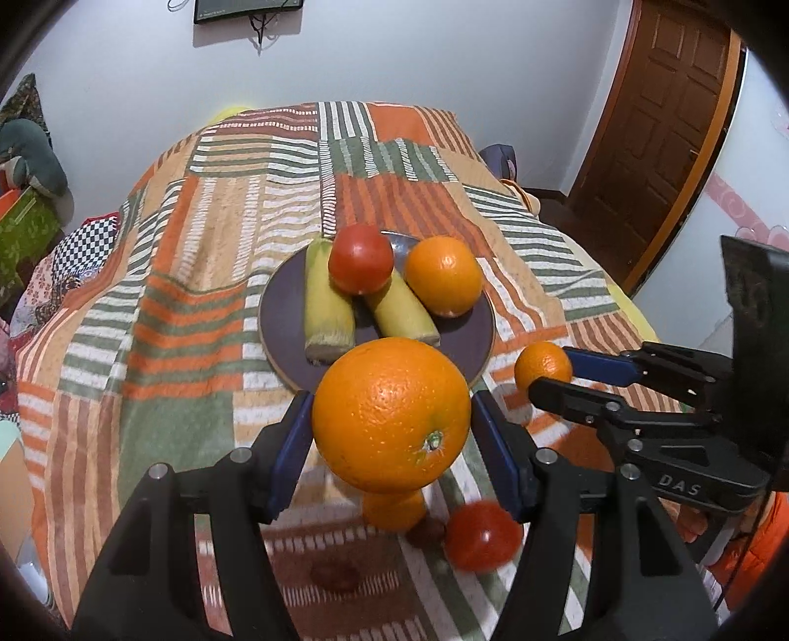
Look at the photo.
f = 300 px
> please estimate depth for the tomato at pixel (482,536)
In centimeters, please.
About 12.2 cm.
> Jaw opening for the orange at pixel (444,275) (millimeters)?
About 57 mm.
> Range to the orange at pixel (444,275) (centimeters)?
About 22.3 cm.
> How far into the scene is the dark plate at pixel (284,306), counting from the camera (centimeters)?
About 23.6 cm.
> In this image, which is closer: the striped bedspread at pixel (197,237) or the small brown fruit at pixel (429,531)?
The small brown fruit.
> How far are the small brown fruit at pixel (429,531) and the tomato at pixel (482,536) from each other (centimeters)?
About 3.1 cm.
